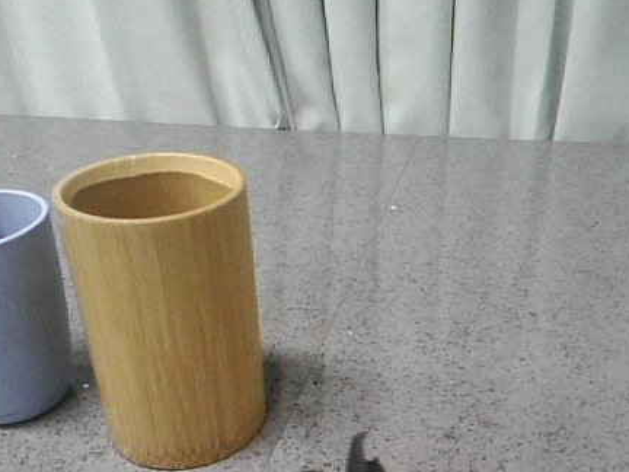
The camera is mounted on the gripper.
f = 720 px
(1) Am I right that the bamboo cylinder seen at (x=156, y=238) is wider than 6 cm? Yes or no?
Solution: Yes
